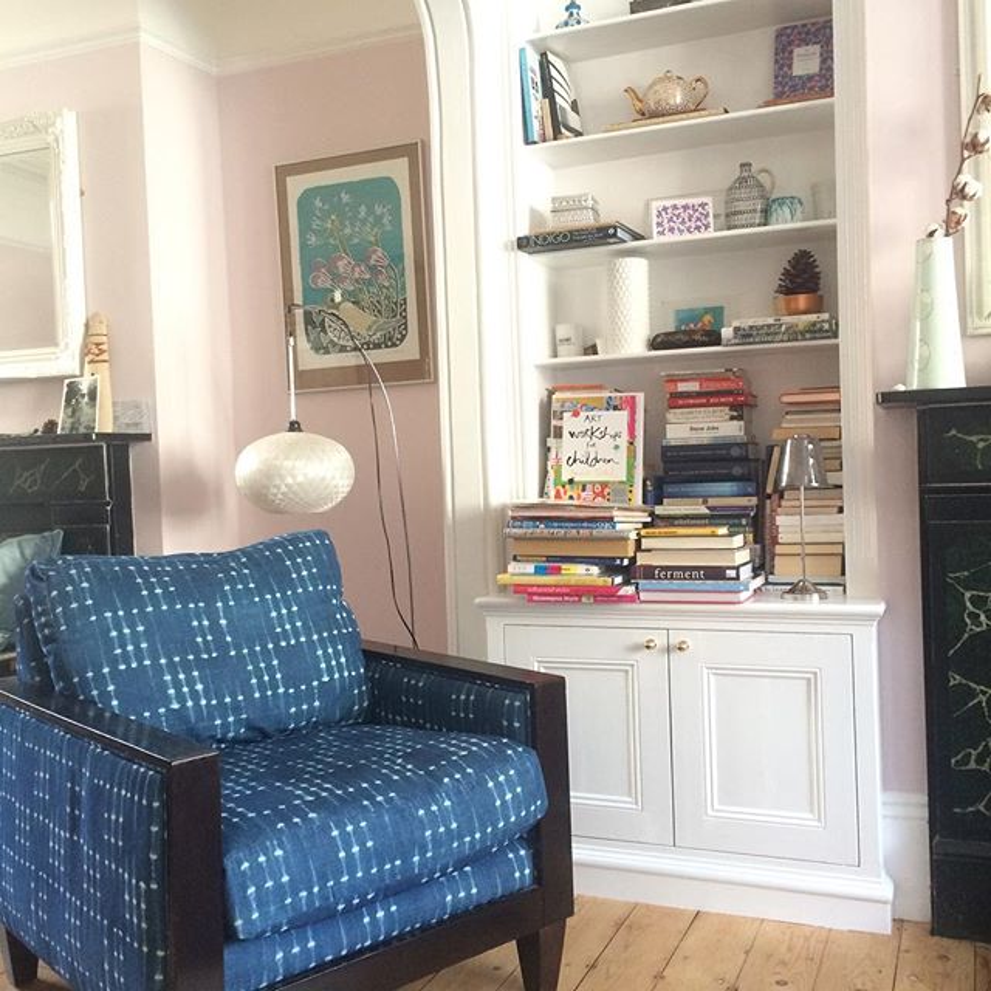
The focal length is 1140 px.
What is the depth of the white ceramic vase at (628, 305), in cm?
287.9
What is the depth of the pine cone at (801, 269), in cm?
274.4
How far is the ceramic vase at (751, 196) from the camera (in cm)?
278.9
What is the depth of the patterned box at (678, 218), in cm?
286.1
